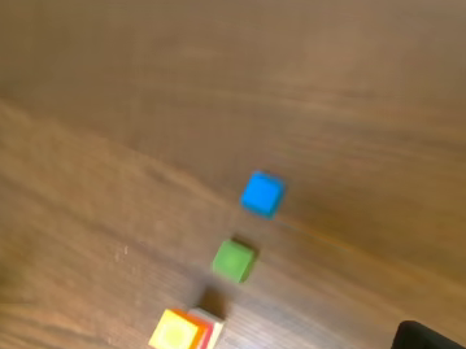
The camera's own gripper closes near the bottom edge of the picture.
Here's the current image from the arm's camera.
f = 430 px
**From the camera, how far is the blue cube?**
35.4 centimeters

